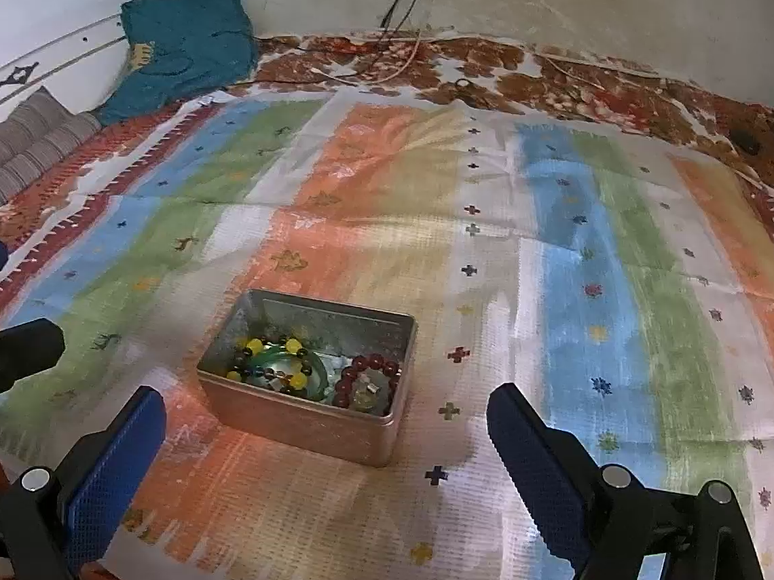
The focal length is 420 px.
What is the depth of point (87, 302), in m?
0.414
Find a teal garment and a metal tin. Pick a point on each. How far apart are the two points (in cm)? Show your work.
Teal garment: at (192, 43), depth ≈ 95.5 cm
Metal tin: at (332, 327), depth ≈ 33.1 cm
Offset across the image ≈ 78.3 cm
Depth offset = 95.5 - 33.1 = 62.4 cm
Straight-line distance = √(offset across the image² + depth offset²) = √(78.3² + 62.4²) = 100.1 cm
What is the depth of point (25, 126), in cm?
72.0
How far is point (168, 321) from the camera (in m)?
0.385
